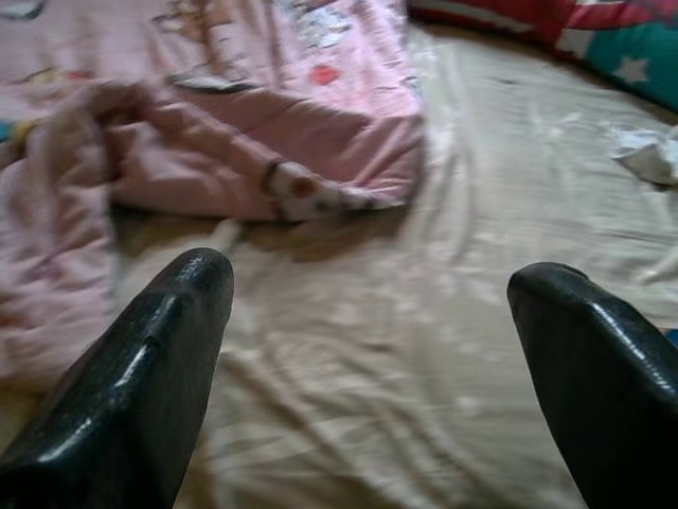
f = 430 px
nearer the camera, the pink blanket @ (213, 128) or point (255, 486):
Point (255, 486)
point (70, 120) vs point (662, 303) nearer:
Point (70, 120)
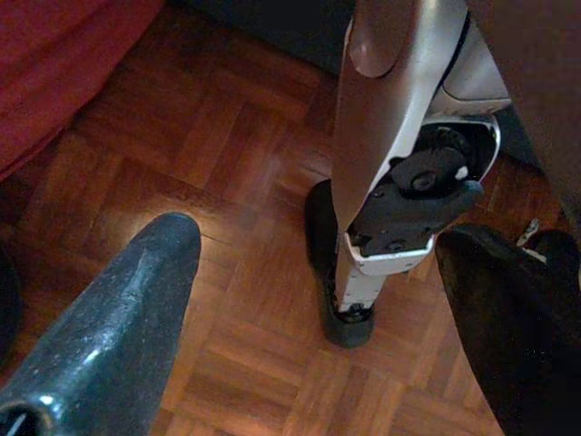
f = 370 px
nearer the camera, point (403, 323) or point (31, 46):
Point (31, 46)
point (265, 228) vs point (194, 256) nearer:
Point (194, 256)
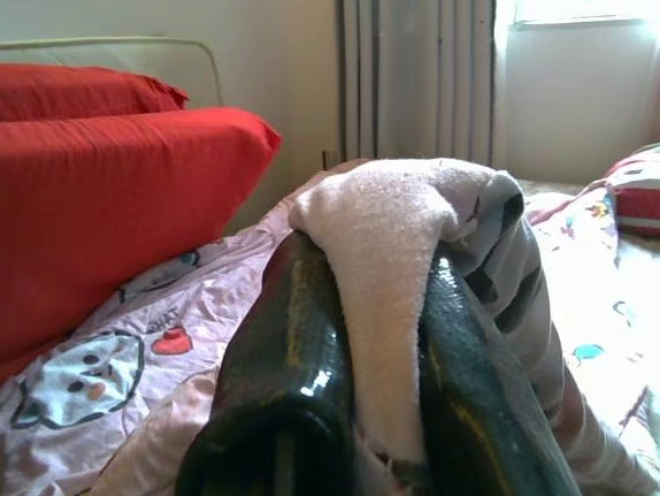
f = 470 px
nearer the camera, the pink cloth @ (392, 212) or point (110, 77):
The pink cloth @ (392, 212)
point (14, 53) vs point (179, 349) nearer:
Point (179, 349)
